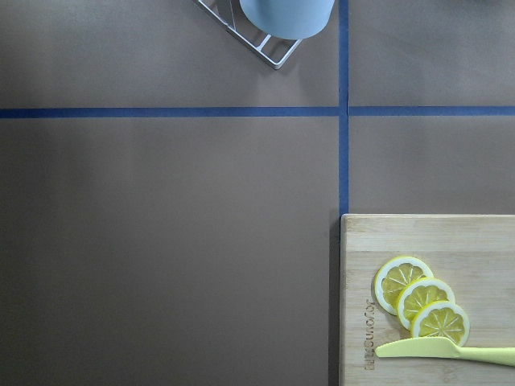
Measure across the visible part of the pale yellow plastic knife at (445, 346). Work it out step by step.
True span ~ 2.0 cm
Edges: (445, 357), (446, 337)
Apparent span = sqrt((446 - 445)**2 + (357 - 337)**2) = 20 px
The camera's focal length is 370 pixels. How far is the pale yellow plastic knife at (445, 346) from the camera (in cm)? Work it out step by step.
Depth = focal length * true span / apparent span = 370 * 2.0 / 20 = 37.0 cm
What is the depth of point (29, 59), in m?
0.387
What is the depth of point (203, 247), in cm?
38.6
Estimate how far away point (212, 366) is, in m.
0.385
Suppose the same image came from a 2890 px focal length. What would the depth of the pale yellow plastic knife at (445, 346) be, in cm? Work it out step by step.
Depth = focal length * true span / apparent span = 2890 * 2.0 / 20 = 289.0 cm
